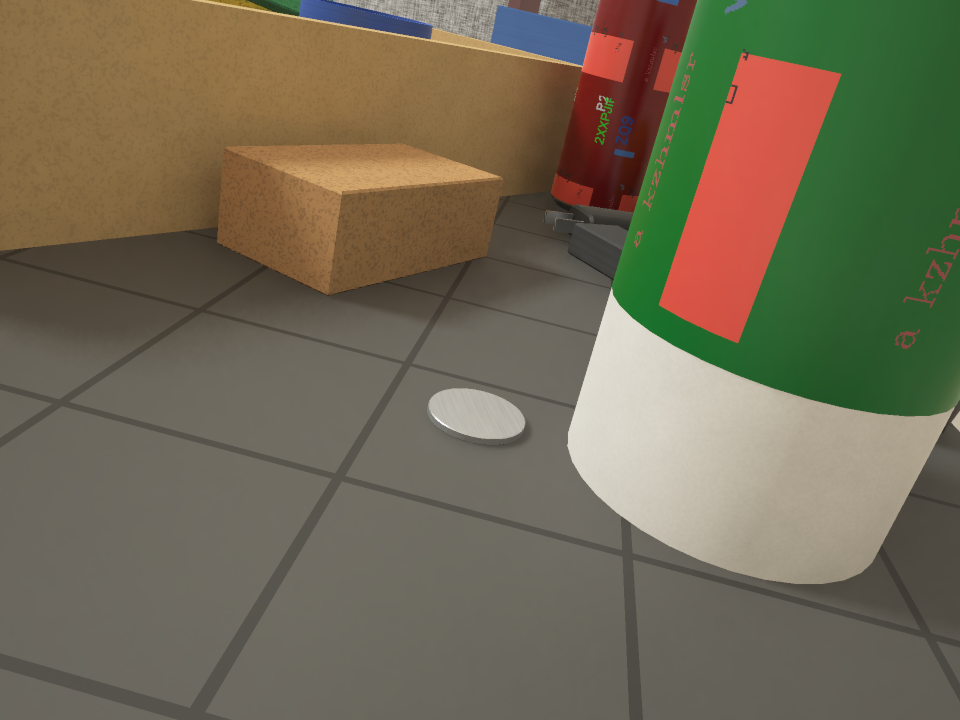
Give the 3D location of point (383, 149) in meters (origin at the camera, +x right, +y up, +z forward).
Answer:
(-0.038, 0.084, 0.303)

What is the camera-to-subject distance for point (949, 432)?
0.25 meters

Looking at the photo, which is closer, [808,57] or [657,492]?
[808,57]

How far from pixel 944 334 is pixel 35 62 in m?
0.23

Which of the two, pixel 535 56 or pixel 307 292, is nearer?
pixel 307 292

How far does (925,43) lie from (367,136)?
9.66 inches

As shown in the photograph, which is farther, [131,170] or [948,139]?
[131,170]

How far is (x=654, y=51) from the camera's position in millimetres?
392

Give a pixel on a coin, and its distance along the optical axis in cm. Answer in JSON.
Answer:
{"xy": [476, 416], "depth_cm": 18.5}

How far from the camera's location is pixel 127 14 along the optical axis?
0.22 metres

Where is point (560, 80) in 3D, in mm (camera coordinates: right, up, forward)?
(46, 161, 438)

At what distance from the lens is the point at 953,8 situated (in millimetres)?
112

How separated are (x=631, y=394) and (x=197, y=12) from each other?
0.19 metres

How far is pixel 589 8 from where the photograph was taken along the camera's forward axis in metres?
3.07

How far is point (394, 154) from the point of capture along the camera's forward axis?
0.30 m

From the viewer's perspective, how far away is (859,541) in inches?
6.06

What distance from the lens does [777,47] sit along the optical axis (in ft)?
0.41

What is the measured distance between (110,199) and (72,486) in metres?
0.14
